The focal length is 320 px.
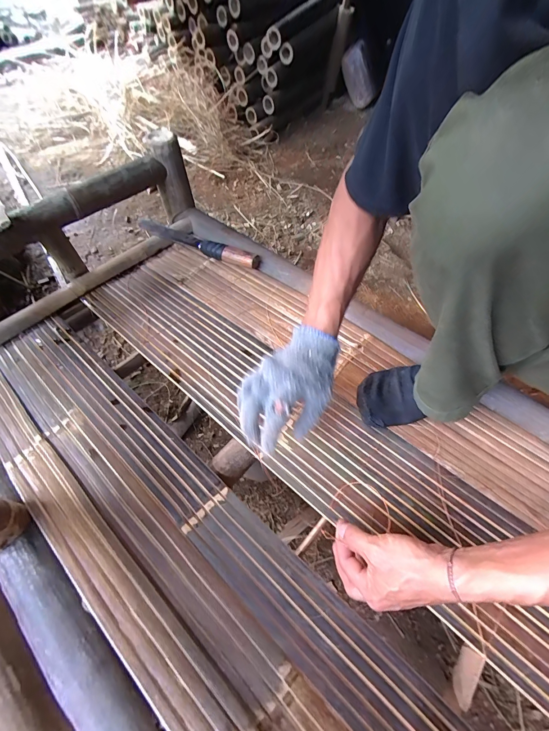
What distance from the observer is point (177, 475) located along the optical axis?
44.2cm

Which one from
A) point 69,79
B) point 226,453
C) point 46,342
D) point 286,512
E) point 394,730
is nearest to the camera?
point 394,730

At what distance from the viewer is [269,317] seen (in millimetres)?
618

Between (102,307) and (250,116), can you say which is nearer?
(102,307)

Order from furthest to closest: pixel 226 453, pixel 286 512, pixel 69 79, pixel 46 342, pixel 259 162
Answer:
pixel 69 79 > pixel 259 162 > pixel 286 512 > pixel 46 342 > pixel 226 453

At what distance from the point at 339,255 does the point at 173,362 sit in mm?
329

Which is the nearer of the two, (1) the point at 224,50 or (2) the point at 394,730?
(2) the point at 394,730

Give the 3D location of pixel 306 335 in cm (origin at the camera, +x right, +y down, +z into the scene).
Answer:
(4.1, -3.8, 40.8)

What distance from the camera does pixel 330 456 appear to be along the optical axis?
0.462 meters

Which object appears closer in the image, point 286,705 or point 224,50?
point 286,705

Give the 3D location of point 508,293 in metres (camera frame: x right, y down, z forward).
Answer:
(0.154, -0.047, 0.208)

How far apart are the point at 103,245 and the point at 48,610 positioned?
1.234 m

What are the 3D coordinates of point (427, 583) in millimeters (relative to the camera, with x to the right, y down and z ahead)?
(135, 192, 279)

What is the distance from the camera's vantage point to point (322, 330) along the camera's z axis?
15.93 inches

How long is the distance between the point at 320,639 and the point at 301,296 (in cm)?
53.5

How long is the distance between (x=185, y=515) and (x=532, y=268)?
428 millimetres

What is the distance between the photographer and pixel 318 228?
4.307 ft

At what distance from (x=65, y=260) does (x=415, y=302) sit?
1004mm

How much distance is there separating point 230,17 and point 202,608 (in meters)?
2.249

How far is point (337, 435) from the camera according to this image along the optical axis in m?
0.477

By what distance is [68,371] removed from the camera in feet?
1.791

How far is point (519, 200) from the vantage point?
0.520 feet

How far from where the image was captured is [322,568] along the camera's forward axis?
66.9 centimetres
